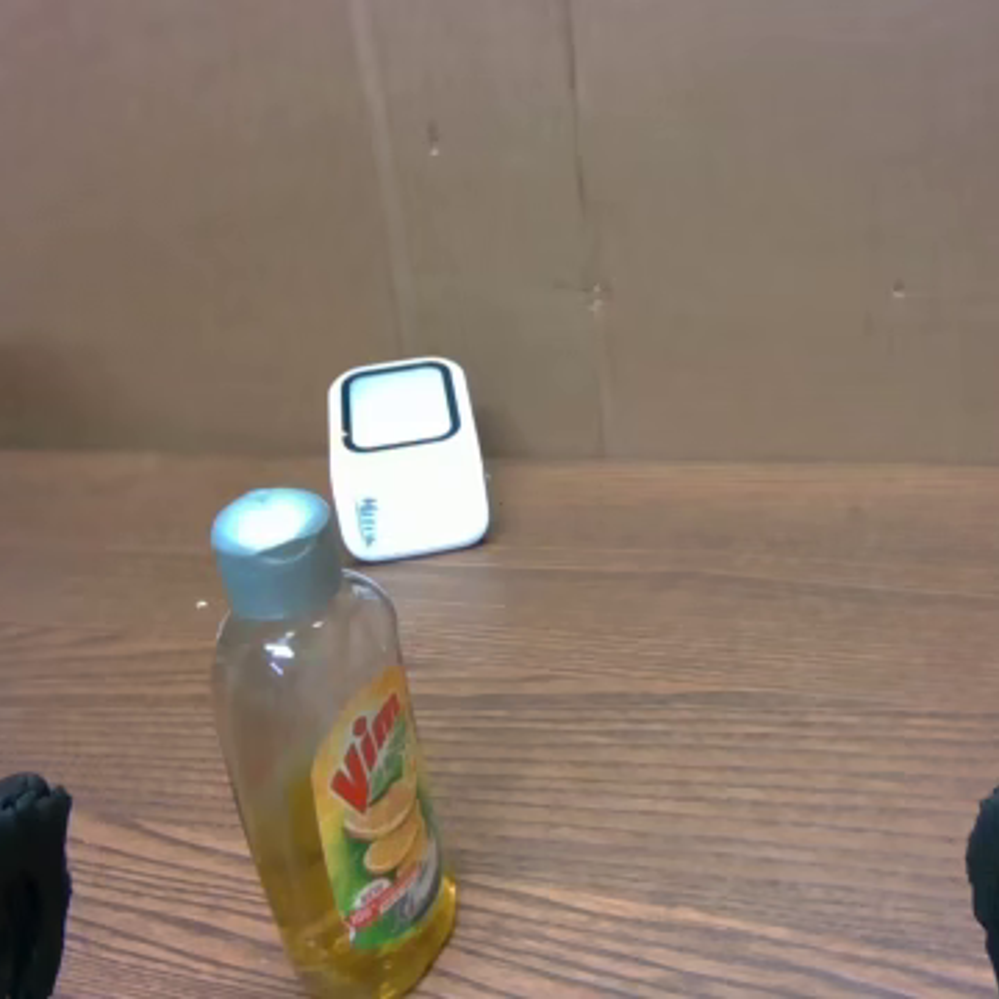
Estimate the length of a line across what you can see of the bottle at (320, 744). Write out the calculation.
Actual size ≈ 5.3 cm
Opposite edges: (225, 765), (414, 724)
Size in pixels = √((414 - 225)² + (765 - 724)²) = 193 px
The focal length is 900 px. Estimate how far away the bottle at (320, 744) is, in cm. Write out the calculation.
Depth = focal length · actual size / size in pixels = 900 · 5.3 / 193 = 24.7 cm
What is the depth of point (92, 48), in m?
0.641
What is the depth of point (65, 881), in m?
0.096
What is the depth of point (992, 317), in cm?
54.7
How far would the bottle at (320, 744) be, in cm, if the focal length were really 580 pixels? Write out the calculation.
Depth = focal length · actual size / size in pixels = 580 · 5.3 / 193 = 15.9 cm
